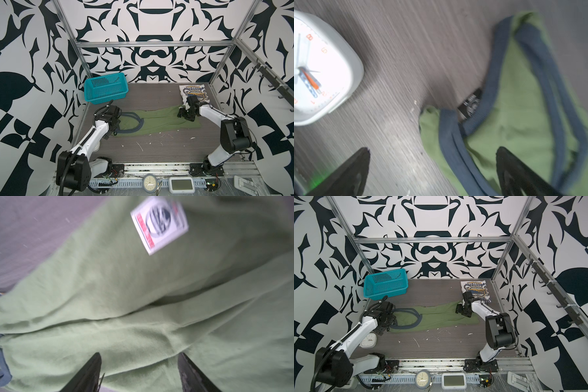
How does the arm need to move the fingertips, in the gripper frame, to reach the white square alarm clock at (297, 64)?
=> 12.8 cm left, 4.4 cm up and 6.3 cm forward, gripper frame.
